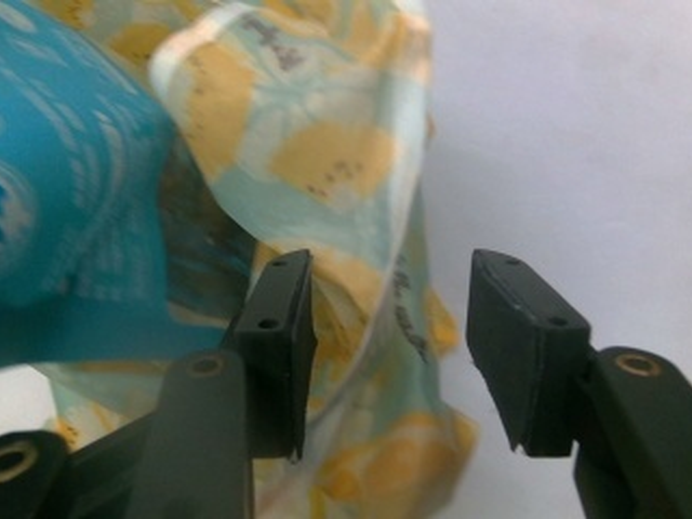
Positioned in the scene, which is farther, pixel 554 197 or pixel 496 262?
pixel 554 197

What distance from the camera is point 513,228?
0.240m

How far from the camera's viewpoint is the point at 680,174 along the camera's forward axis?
228 mm

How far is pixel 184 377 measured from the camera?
0.066m

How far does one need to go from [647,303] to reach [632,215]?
44mm

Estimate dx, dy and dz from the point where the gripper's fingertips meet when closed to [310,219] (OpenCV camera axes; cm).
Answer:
(-1.9, -1.7, 1.8)

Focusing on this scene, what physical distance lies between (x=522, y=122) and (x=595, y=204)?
0.058 metres

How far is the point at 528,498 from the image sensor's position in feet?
0.687

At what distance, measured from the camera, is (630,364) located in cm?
6.9

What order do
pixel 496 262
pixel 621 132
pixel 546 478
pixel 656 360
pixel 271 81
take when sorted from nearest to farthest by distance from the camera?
pixel 656 360 < pixel 496 262 < pixel 271 81 < pixel 546 478 < pixel 621 132

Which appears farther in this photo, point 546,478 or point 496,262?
point 546,478

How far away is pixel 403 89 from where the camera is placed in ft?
0.411

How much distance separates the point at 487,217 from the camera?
244 mm

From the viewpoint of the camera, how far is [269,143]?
0.123m

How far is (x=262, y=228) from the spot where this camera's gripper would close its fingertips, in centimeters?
4.3

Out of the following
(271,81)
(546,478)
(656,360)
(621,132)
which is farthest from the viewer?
(621,132)

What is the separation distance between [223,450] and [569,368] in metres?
0.053

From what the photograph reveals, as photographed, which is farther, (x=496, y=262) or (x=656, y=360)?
(x=496, y=262)

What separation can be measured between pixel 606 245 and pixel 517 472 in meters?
0.116

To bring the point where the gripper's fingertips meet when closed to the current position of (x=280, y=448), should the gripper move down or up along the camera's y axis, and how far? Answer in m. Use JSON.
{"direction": "down", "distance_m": 0.025}

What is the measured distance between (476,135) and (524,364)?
0.665 ft

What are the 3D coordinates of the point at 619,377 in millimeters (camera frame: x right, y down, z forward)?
(38, 17, 65)

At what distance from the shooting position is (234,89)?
0.398ft

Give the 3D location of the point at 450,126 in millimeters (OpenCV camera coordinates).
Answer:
(58, -74, 260)

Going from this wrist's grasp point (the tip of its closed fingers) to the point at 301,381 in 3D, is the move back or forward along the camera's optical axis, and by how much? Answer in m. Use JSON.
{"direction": "back", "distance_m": 0.030}

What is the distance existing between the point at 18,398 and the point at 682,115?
1.308 feet

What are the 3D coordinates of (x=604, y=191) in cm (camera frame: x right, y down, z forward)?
(13.0, -3.4, 23.4)
